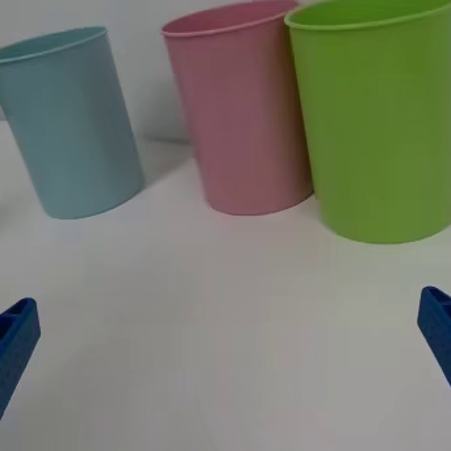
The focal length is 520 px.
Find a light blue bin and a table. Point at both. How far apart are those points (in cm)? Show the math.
Light blue bin: pixel (67, 124), depth ≈ 60.9 cm
Table: pixel (233, 368), depth ≈ 40.9 cm
Difference in the image plane ≈ 28.4 cm
Depth difference = 60.9 − 40.9 = 20.0 cm
Distance = √(difference in the image plane² + depth difference²) = √(28.4² + 20.0²) = 34.7 cm
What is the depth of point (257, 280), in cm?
50.0
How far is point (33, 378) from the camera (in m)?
0.44
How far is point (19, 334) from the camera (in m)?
0.14
